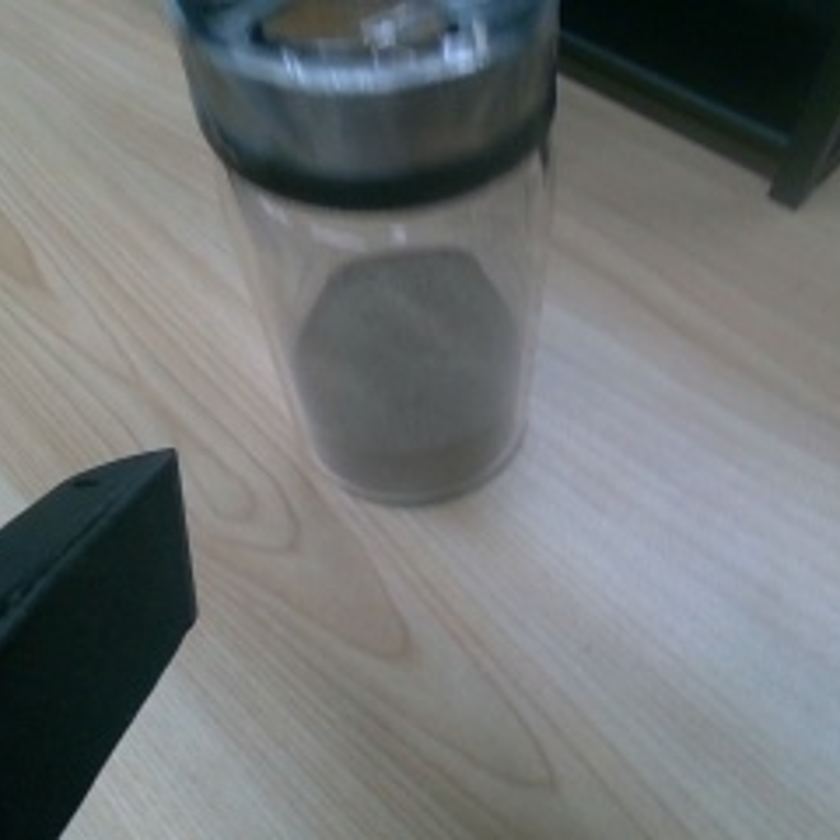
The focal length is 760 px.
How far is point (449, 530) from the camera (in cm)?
18.9
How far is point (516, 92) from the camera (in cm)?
11.9
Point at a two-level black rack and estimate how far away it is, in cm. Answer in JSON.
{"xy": [771, 78], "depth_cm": 28.3}
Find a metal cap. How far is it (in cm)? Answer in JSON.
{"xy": [369, 99], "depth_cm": 10.9}
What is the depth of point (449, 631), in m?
0.17
